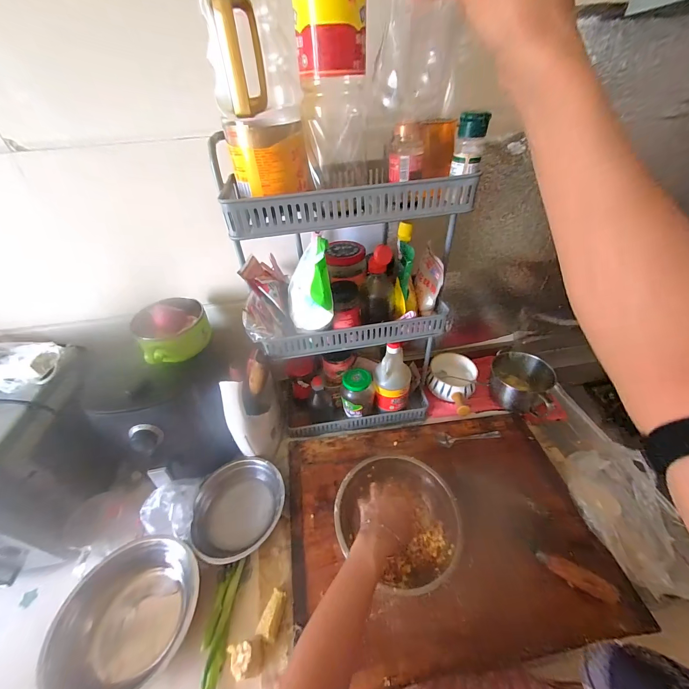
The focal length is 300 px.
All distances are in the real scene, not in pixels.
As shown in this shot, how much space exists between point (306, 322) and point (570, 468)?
1.977ft

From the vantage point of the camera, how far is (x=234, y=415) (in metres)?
0.574

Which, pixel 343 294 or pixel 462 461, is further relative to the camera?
pixel 462 461

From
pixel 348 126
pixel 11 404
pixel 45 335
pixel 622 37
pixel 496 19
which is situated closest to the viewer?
pixel 496 19

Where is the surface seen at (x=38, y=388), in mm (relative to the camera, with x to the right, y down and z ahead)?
(-545, 79, 534)

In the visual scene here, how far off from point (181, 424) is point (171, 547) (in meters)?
0.206

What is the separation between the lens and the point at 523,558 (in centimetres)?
50.8

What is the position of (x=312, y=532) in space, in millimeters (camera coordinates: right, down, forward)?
(-59, 340, 542)

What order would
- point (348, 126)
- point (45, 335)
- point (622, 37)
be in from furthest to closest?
point (45, 335) > point (622, 37) > point (348, 126)

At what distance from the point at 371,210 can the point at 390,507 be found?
43.1 centimetres

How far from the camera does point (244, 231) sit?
0.385 m

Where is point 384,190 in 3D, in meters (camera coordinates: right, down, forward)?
(0.052, -0.199, 0.387)

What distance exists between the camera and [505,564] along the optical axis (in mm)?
507

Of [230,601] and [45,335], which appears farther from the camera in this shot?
[45,335]

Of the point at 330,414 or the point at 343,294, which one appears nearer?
the point at 343,294

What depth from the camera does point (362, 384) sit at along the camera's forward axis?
666mm

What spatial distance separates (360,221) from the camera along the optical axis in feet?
1.328

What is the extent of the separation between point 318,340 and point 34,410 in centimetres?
50.9

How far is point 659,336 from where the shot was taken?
191mm

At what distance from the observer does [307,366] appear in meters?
0.731

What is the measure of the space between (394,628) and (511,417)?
0.478 m

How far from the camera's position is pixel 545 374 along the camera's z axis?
29.48 inches

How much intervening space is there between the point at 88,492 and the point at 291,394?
43.2 cm
